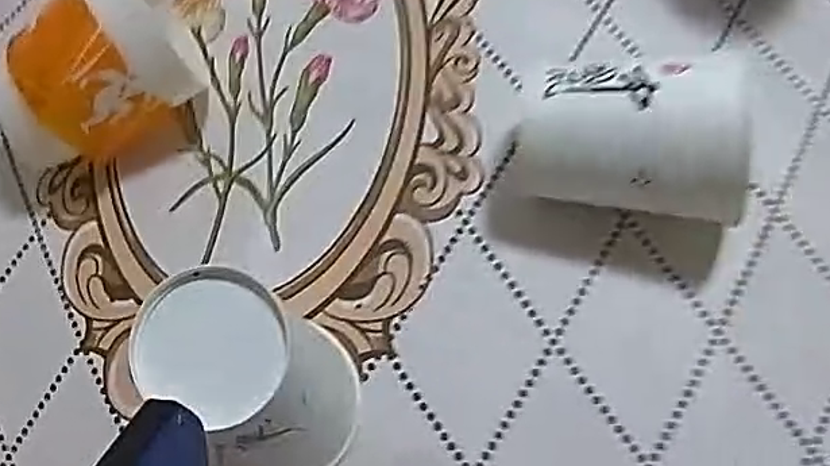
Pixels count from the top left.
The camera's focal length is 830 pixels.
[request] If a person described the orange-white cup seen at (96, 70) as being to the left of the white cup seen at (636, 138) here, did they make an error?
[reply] No
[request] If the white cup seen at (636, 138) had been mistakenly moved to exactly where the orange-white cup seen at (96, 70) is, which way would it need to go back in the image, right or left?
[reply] Right
